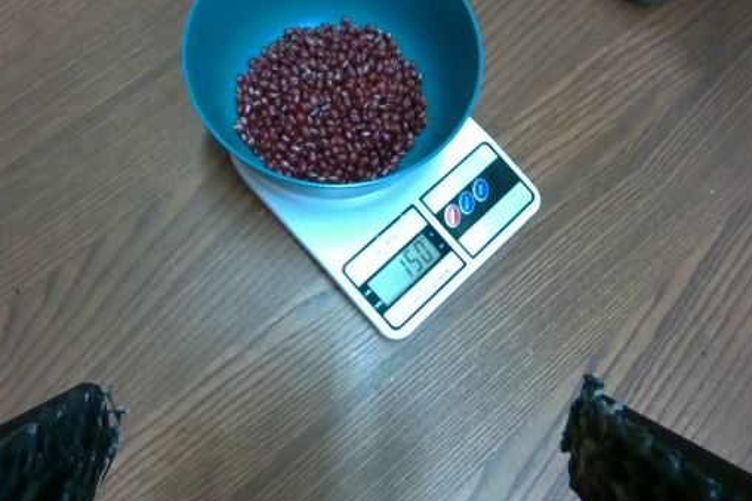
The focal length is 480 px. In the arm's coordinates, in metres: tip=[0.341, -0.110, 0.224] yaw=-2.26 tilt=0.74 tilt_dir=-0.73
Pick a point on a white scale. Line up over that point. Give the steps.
White scale: pixel (400, 240)
Where the gripper would land: (330, 391)
Offset right in the picture ≈ 0.045 m
Offset up in the picture ≈ 0.098 m
Picture right, in the arm's axes = (cos(yaw), sin(yaw)) = (cos(-2.26), sin(-2.26)) = (-0.636, -0.772)
Picture up, in the arm's axes = (-sin(yaw), cos(yaw)) = (0.772, -0.636)
Move = offset right × picture right + offset up × picture up = 0.045 × (-0.636, -0.772) + 0.098 × (0.772, -0.636) = (0.047, -0.097) m
New position = tip + move = (0.341, -0.110) + (0.047, -0.097) = (0.388, -0.207) m
Length of the move = √(0.047² + (-0.097)²) = 0.108 m
Lined up already (within 0.02 m)? 0.108 ≥ 0.02, so no
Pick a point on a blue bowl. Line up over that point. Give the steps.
Blue bowl: pixel (249, 5)
Where the gripper would land: (330, 391)
Offset right in the picture ≈ -0.056 m
Offset up in the picture ≈ 0.234 m
Picture right, in the arm's axes = (cos(yaw), sin(yaw)) = (cos(-2.26), sin(-2.26)) = (-0.636, -0.772)
Picture up, in the arm's axes = (-sin(yaw), cos(yaw)) = (0.772, -0.636)
Move = offset right × picture right + offset up × picture up = -0.056 × (-0.636, -0.772) + 0.234 × (0.772, -0.636) = (0.216, -0.106) m
New position = tip + move = (0.341, -0.110) + (0.216, -0.106) = (0.557, -0.216) m
Length of the move = √(0.216² + (-0.106)²) = 0.241 m
Lined up already (within 0.02 m)? 0.241 ≥ 0.02, so no
